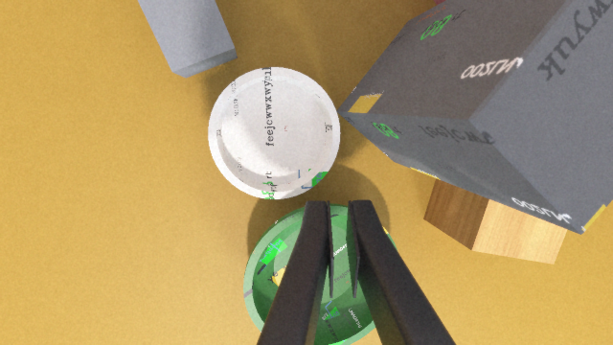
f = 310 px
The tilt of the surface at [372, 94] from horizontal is 90°.
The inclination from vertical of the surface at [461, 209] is 0°.
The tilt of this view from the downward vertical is 16°.
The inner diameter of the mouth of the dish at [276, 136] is 60 mm.
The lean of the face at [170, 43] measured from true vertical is 90°.
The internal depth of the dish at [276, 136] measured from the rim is 10 mm.
